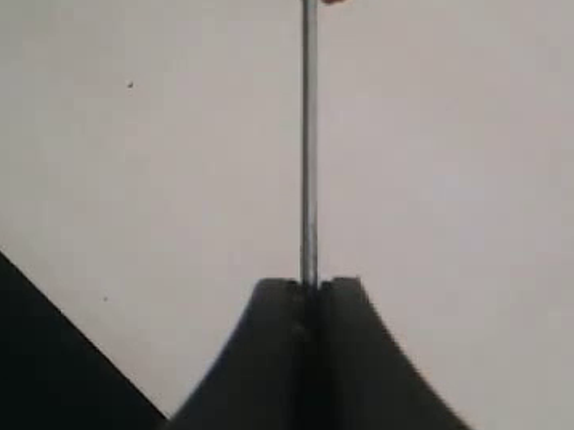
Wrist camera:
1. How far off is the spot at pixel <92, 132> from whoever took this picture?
12.3 inches.
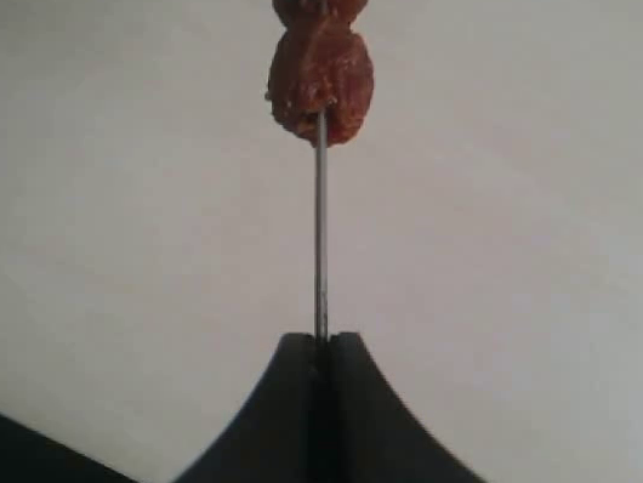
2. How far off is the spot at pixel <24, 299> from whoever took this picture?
9.9 inches.
